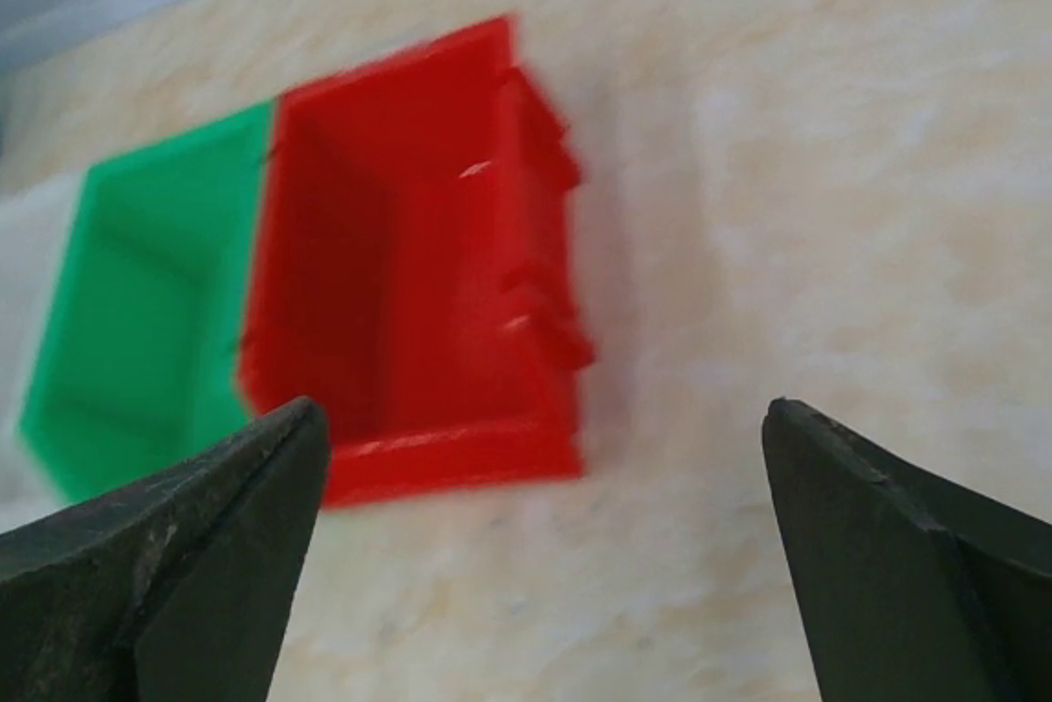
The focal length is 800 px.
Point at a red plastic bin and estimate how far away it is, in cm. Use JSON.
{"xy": [411, 305], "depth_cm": 37.9}
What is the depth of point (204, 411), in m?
0.404
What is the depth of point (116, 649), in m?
0.077
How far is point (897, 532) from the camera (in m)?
0.092
